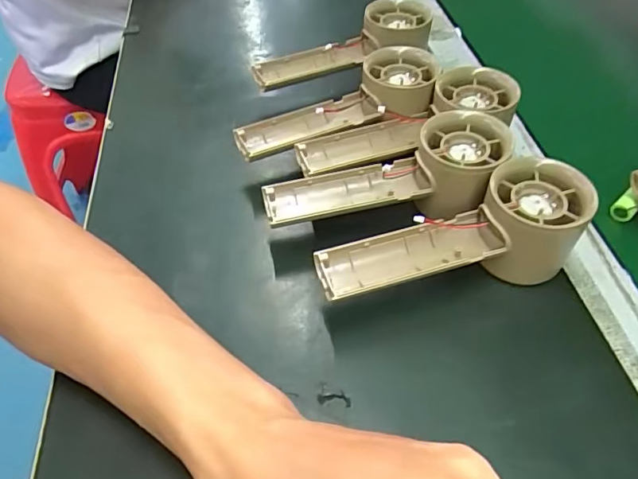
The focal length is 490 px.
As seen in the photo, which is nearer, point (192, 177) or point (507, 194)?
point (507, 194)

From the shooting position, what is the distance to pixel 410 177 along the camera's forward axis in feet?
1.064

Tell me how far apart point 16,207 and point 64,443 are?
0.420 feet

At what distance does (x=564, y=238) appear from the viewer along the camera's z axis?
26.7 cm

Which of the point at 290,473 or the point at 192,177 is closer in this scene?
the point at 290,473

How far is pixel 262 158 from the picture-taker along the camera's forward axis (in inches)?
13.67

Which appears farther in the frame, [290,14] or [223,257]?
[290,14]

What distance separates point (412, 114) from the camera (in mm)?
360

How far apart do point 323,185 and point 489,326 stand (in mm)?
135

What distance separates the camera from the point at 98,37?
30.78 inches

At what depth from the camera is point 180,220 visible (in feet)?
1.155

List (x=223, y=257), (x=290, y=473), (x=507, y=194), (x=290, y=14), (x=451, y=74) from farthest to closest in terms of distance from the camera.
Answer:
(x=290, y=14) → (x=451, y=74) → (x=223, y=257) → (x=507, y=194) → (x=290, y=473)

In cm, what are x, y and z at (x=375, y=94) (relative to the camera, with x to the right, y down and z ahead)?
(4.1, -10.5, 35.4)

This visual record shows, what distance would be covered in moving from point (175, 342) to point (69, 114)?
91.3 centimetres

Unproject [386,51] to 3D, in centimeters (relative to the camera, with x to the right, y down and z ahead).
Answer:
(5.1, -14.4, 37.5)

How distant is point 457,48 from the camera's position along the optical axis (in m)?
0.522

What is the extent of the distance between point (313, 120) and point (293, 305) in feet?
0.490

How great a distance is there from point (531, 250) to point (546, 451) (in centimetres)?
10.3

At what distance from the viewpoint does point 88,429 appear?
0.256m

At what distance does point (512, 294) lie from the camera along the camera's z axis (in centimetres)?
29.6

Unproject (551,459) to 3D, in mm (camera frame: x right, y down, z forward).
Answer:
(111, 105, 234)

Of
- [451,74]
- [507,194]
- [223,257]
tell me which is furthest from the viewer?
[451,74]

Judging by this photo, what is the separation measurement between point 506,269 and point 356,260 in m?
0.090
